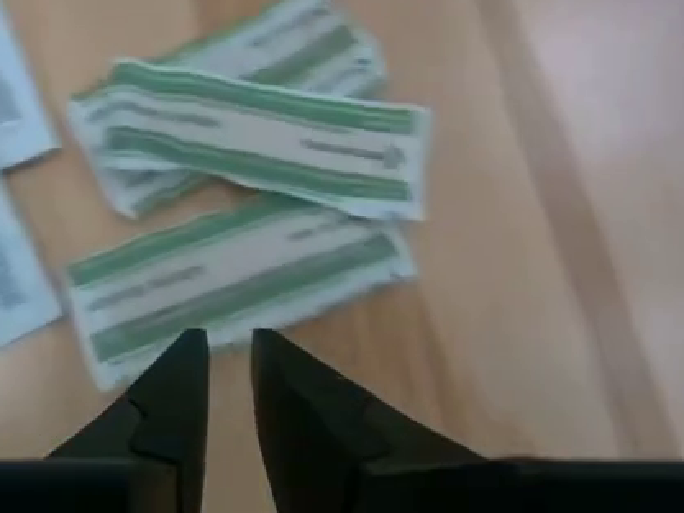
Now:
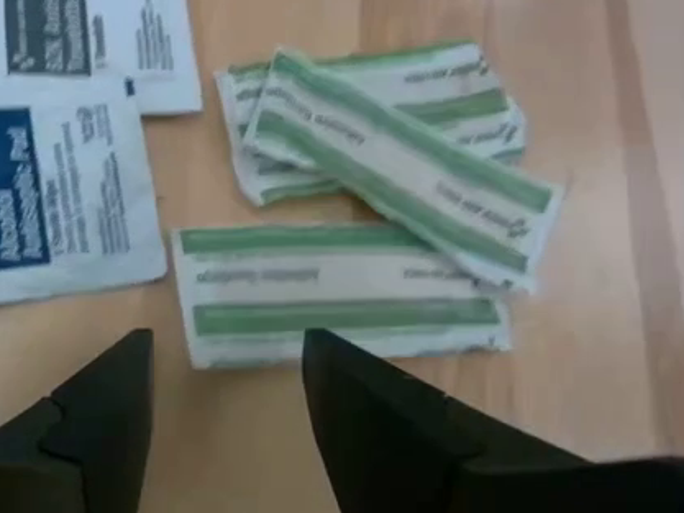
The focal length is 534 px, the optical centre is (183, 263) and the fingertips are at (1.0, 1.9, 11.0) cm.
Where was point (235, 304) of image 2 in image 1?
[129, 321]
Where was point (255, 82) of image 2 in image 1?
[99, 102]
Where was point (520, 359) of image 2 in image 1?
[428, 282]
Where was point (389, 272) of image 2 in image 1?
[274, 242]
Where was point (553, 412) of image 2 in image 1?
[473, 329]
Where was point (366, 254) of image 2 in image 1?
[247, 232]
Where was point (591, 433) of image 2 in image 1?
[518, 342]
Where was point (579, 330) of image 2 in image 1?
[479, 233]
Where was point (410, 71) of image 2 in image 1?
[252, 37]
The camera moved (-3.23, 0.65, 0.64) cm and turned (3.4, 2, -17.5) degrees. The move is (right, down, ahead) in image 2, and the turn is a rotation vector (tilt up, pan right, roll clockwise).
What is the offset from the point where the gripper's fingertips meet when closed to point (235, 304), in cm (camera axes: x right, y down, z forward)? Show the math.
In image 1: (129, 321)
Lens distortion: small
With the camera's turn undone = (129, 321) rotated by (-3.4, -2, 17.5) degrees = (90, 331)
Disparity in x = 90 − 235 = -145 px
Pixels from centre = 90 − 183 = -93 px
Depth = (focal length × move right − pixels from centre × move ahead) / disparity = (534 × (-3.23) − (-93) × 0.64) / (-145) = (-1724.82 − (-59.52)) / (-145) = -1665.3 / (-145) = 11.5 cm
Right of the camera = (x − centre x) × depth / focal length = (235 − 183) × 11.5 / 534 = 1.1 cm
Down from the camera = (y − centre y) × depth / focal length = (304 − 263) × 11.5 / 534 = 0.9 cm
From the fingertips = (right, down, depth) − fingertips = (1.1, 0.9, 11.5) − (1.0, 1.9, 11.0) = (0.1, -1.0, 0.5) cm
Is that point where the fingertips would close? maybe
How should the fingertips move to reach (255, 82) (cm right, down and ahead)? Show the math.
In image 1: (99, 102)
Lens distortion: small
With the camera's turn undone = (99, 102) rotated by (-3.4, -2, 17.5) degrees = (129, 115)
Disparity in x = 129 − 255 = -126 px
Pixels from centre = 129 − 183 = -54 px
Depth = (focal length × move right − pixels from centre × move ahead) / disparity = (534 × (-3.23) − (-54) × 0.64) / (-126) = (-1724.82 − (-34.56)) / (-126) = -1690.26 / (-126) = 13.4 cm
Right of the camera = (x − centre x) × depth / focal length = (255 − 183) × 13.4 / 534 = 1.8 cm
Down from the camera = (y − centre y) × depth / focal length = (82 − 263) × 13.4 / 534 = -4.5 cm
From the fingertips = (right, down, depth) − fingertips = (1.8, -4.5, 13.4) − (1.0, 1.9, 11.0) = (0.8, -6.4, 2.4) cm
Is that point where the fingertips would close? no
